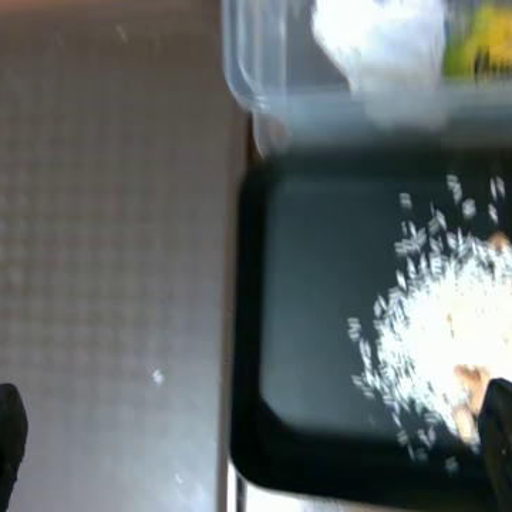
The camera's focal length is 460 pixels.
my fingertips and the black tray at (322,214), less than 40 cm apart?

yes

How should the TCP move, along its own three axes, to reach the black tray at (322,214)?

right: 4.7 cm; down: 2.4 cm; forward: 19.7 cm

